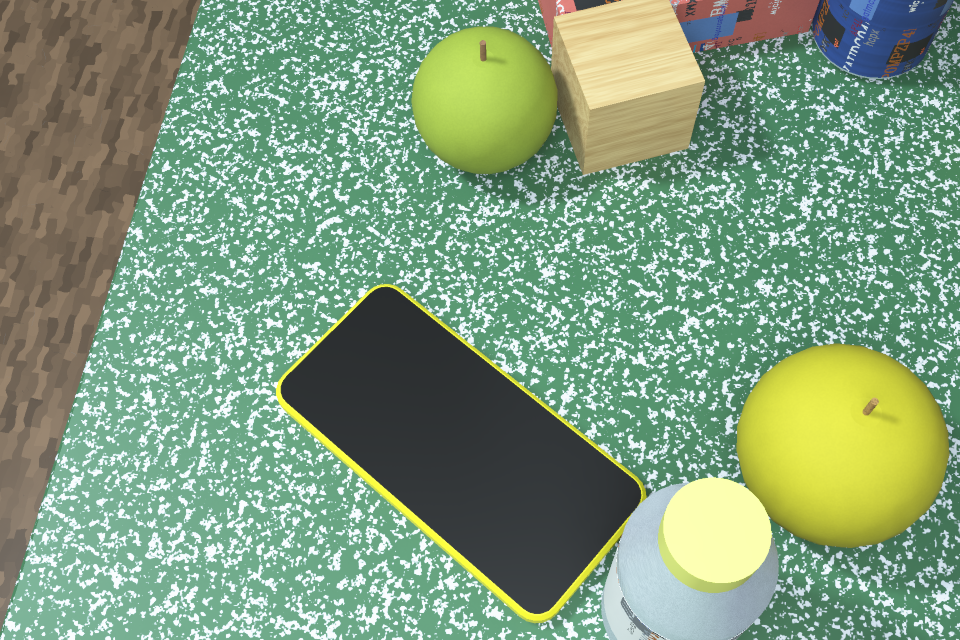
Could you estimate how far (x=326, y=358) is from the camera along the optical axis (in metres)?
0.461

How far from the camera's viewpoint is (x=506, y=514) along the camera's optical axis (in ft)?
1.418

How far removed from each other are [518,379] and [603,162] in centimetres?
10.6

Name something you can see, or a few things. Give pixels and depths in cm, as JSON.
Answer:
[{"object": "block", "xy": [625, 82], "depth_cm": 46.5}, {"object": "phone", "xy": [462, 451], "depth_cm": 44.3}]

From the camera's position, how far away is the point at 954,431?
1.478 feet

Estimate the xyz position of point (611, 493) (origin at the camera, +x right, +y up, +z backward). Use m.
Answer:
(0.050, -0.065, -0.435)

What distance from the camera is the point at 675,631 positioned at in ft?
1.127

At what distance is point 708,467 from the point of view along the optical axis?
44.7cm

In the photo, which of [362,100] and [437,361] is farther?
[362,100]

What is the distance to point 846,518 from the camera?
0.386 metres

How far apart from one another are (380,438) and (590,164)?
0.151 m

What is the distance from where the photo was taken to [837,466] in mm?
381

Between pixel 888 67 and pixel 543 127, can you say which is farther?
pixel 888 67

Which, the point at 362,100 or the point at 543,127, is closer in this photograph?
the point at 543,127

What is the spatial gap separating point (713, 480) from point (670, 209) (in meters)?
0.192

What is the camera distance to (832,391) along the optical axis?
389 mm

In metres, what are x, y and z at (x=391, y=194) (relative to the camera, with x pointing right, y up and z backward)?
(-0.039, 0.055, -0.502)

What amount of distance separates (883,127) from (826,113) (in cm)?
2.5
